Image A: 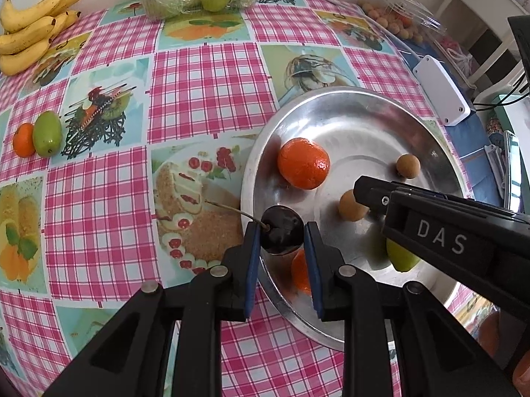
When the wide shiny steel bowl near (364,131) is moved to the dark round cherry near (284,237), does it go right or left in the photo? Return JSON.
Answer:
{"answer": "left"}
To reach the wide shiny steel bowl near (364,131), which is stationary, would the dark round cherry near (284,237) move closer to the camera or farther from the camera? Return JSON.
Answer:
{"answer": "farther"}
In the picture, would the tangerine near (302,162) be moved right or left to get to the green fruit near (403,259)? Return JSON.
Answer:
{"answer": "right"}
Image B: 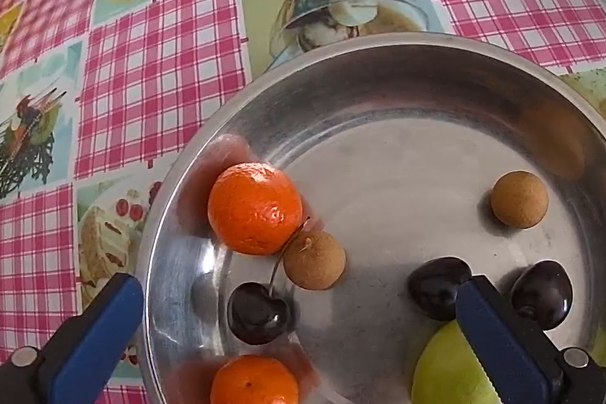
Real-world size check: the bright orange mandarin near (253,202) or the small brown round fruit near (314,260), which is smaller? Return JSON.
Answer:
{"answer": "small brown round fruit"}
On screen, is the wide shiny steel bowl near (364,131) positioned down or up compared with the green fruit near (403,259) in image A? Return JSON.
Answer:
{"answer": "up"}
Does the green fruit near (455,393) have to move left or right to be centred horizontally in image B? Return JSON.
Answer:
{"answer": "left"}
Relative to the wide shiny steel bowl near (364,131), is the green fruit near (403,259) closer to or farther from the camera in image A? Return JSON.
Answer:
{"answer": "closer"}
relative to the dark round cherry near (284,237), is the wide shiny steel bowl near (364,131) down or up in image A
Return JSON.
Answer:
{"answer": "up"}
